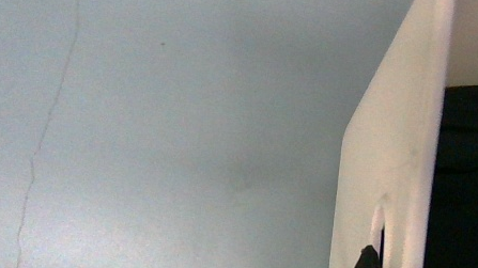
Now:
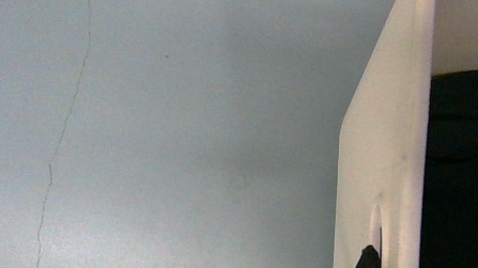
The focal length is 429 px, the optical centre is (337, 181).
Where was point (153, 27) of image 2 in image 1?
[144, 18]
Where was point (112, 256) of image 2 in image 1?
[98, 260]
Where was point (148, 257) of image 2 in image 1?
[135, 262]
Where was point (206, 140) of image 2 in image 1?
[199, 139]
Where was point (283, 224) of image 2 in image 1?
[279, 229]
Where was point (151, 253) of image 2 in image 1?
[139, 257]
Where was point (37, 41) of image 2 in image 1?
[19, 29]
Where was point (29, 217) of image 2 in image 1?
[8, 217]
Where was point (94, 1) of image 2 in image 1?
out of view
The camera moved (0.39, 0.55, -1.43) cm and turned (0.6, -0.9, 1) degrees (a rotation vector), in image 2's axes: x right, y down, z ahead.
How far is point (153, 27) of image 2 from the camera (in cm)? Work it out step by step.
Match in image 1: (144, 18)
Lens distortion: small
With the camera's turn undone = (144, 18) rotated by (-0.6, 0.9, -1) degrees = (150, 28)
Shift in x = 150 - 153 = -3 px, too small to triangulate
Depth by eye ≈ 30.2 cm
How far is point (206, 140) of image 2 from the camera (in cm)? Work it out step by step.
Match in image 1: (199, 139)
Lens distortion: small
With the camera's turn undone = (199, 139) rotated by (-0.6, 0.9, -1) degrees = (206, 146)
Shift in y = 146 - 140 = 6 px, too small to triangulate
Depth by eye ≈ 30.1 cm
